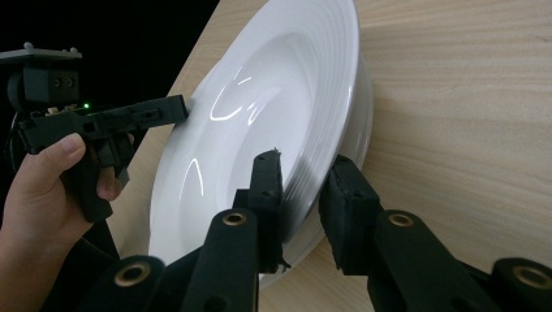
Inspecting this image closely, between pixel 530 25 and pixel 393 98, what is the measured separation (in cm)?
7.2

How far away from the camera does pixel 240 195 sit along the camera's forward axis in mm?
85

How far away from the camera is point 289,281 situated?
178mm

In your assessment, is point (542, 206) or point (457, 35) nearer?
point (542, 206)

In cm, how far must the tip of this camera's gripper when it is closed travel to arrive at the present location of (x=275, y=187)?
3.3

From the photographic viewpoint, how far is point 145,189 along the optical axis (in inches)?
14.80

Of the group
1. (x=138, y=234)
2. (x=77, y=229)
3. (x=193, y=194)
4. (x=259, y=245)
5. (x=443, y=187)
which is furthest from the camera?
(x=138, y=234)

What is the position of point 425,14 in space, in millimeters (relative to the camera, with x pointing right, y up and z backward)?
(101, 95, -189)

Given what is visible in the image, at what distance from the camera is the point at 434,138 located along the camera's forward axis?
154mm

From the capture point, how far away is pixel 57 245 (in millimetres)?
263

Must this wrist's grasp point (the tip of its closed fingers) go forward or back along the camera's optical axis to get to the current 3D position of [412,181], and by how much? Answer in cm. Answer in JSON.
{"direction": "forward", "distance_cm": 4.0}

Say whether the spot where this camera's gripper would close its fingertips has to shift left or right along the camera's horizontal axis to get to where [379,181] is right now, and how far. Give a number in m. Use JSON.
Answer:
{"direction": "right", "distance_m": 0.052}

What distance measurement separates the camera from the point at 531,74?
0.444 feet

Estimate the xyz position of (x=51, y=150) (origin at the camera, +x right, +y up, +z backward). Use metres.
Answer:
(-0.175, 0.004, -0.220)

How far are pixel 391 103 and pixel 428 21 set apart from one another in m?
0.062

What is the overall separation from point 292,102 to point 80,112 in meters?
0.196

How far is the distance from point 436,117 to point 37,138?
0.287m

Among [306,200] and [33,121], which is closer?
[306,200]

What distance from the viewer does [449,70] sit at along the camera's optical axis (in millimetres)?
163

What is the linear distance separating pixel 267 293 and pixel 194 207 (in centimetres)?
8.8

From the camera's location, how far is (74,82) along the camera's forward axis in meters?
0.267

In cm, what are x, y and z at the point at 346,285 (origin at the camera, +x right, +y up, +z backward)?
(3.9, -7.1, -15.4)

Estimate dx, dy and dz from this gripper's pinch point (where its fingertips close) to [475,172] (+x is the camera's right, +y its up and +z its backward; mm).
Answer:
(87, -1, -22)

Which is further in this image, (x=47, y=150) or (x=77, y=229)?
(x=77, y=229)

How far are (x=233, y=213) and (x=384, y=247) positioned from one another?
3.7cm

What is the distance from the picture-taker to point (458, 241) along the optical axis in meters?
0.128

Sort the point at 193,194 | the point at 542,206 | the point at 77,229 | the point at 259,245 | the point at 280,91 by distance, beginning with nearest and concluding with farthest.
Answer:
the point at 259,245 < the point at 542,206 < the point at 280,91 < the point at 193,194 < the point at 77,229
